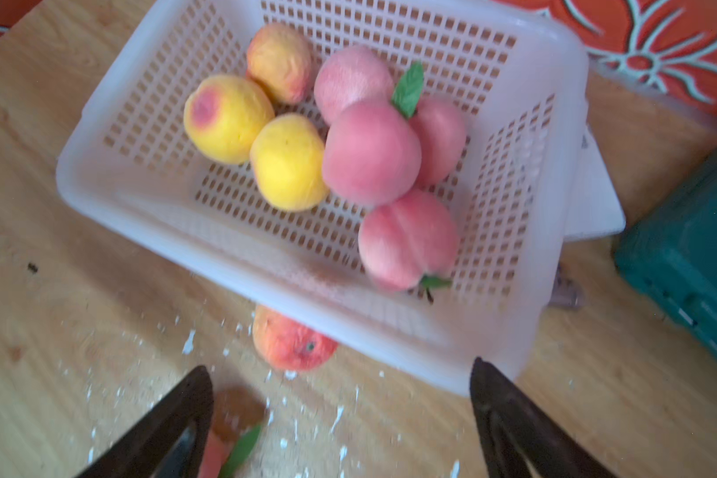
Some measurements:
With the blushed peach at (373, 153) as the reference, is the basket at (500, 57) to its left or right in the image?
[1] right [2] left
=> [1]
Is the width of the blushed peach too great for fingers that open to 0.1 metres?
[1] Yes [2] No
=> [2]
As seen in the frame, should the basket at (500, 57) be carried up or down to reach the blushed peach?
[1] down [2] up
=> [1]
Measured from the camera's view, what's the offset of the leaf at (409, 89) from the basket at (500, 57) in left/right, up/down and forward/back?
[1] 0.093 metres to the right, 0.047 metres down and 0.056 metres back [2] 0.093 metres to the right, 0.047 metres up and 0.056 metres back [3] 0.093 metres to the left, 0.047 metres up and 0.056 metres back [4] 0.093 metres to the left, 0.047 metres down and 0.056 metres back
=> [4]
